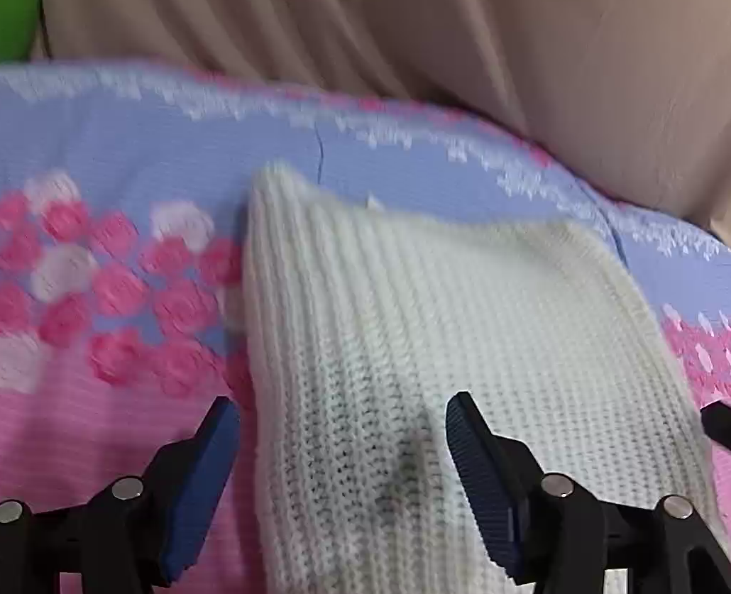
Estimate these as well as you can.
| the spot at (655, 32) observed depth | 401 millimetres |
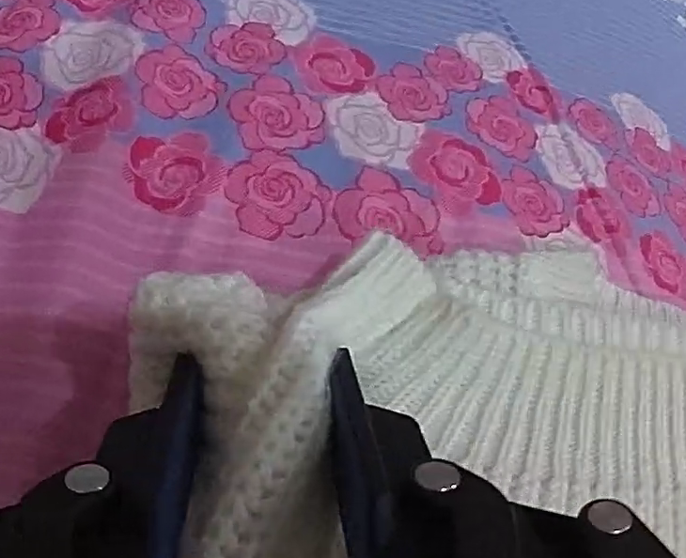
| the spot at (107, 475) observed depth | 77 millimetres |
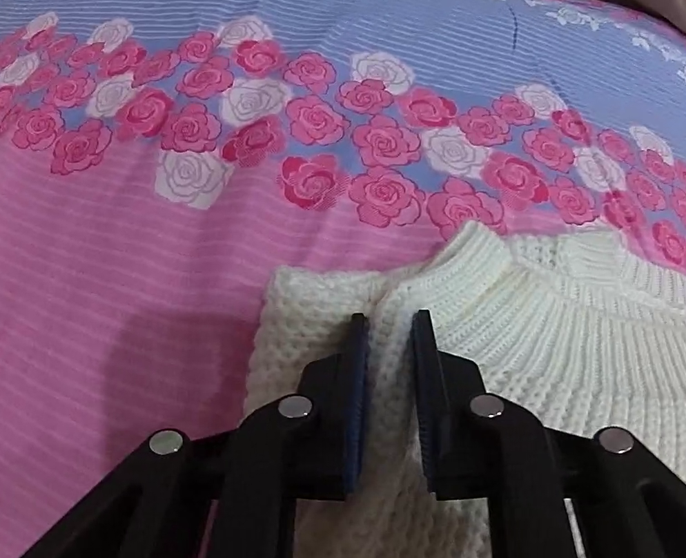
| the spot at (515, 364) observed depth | 139 millimetres |
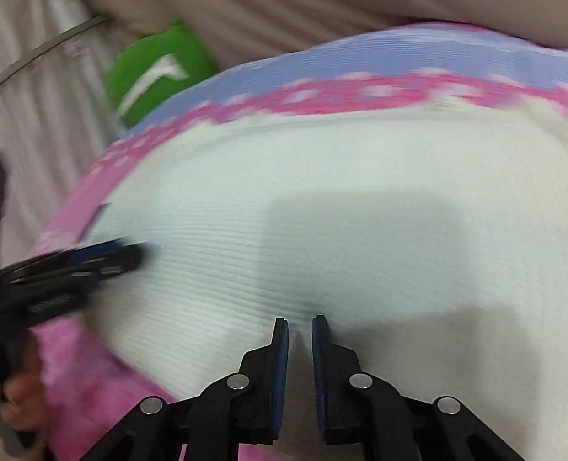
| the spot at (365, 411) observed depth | 62 millimetres |
